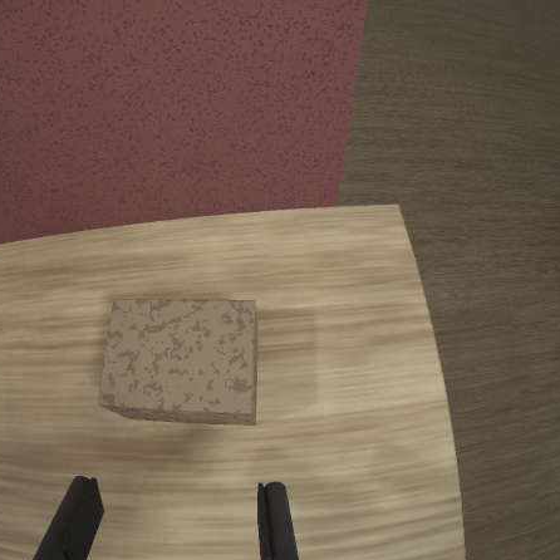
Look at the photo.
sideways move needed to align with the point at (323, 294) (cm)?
My estimate is 8.0cm right.
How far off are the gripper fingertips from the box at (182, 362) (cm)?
Approximately 7.3cm.
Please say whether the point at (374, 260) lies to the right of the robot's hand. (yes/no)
yes
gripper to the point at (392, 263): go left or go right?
Right, judging by the image.
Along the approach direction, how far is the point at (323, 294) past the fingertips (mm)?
Roughly 133mm ahead of the tips.
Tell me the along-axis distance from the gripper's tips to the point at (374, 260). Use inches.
The point at (374, 260) is 5.7in ahead.
